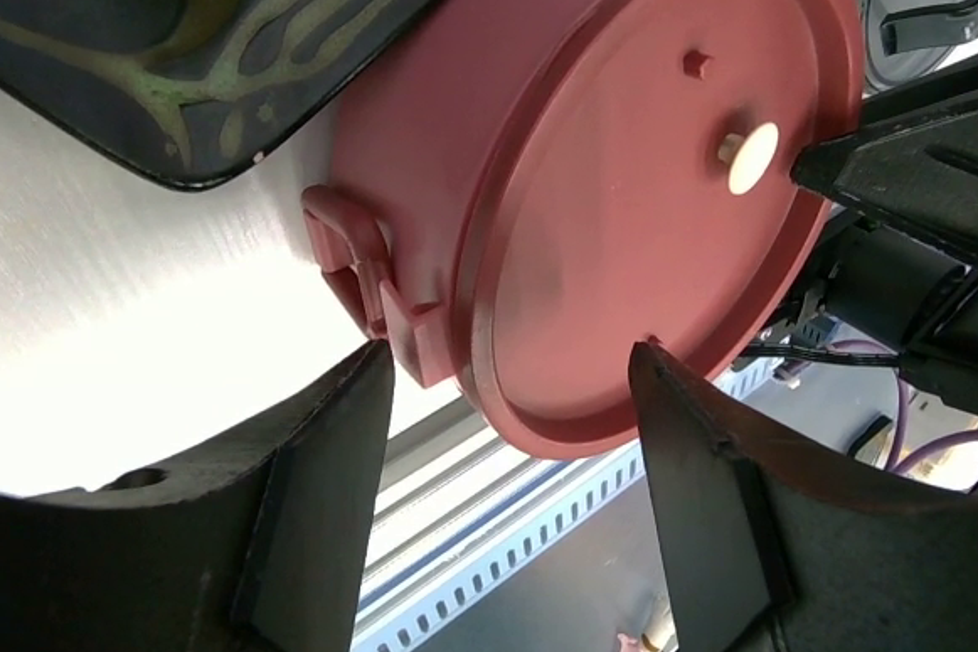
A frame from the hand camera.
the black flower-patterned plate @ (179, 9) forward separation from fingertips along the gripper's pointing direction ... 3.9 centimeters
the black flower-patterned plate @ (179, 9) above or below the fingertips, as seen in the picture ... above
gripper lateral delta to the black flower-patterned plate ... left 6.6 centimeters
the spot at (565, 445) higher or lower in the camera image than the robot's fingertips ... lower
